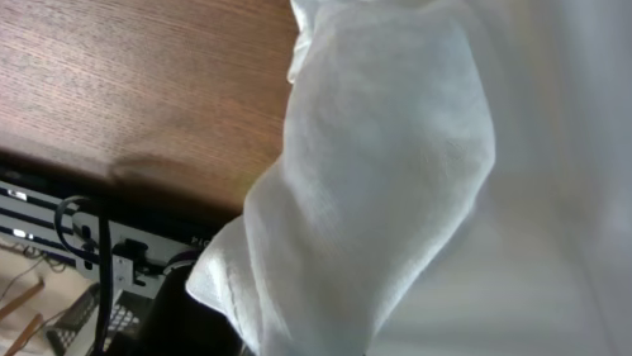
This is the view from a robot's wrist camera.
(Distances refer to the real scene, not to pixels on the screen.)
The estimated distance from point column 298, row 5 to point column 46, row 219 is 0.227 metres.
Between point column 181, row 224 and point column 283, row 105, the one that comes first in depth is point column 283, row 105.
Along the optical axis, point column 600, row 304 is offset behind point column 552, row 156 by 0.037 metres.
